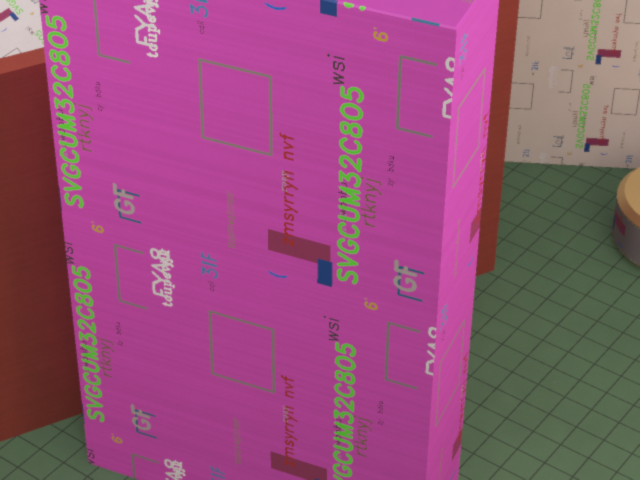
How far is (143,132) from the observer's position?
0.717 metres

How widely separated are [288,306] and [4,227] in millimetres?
154

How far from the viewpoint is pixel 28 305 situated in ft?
2.743

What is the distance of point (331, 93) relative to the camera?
66.4cm

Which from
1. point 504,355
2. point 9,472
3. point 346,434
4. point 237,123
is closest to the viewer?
point 237,123

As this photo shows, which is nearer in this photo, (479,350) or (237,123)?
(237,123)

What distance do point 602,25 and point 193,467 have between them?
0.386 meters

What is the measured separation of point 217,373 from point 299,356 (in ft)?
0.162

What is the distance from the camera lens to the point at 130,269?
76.9 cm

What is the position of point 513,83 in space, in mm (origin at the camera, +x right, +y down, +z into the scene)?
(121, -98, 1048)

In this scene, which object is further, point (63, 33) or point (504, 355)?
point (504, 355)

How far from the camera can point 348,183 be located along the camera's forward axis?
68.7cm

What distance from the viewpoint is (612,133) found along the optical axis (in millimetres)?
1064

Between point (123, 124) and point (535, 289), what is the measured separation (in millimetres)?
346

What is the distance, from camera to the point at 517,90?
105.0 centimetres

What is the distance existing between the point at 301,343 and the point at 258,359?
28 millimetres

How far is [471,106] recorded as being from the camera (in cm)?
67.3

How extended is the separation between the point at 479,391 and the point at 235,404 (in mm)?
174

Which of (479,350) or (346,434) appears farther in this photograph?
(479,350)

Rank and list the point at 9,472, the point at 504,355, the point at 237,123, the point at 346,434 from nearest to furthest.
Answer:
the point at 237,123 < the point at 346,434 < the point at 9,472 < the point at 504,355

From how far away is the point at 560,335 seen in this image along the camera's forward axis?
3.116ft

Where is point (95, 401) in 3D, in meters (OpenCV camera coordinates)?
(-0.112, 0.081, 0.835)

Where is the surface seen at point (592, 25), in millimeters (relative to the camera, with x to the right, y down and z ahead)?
(166, -131, 1018)
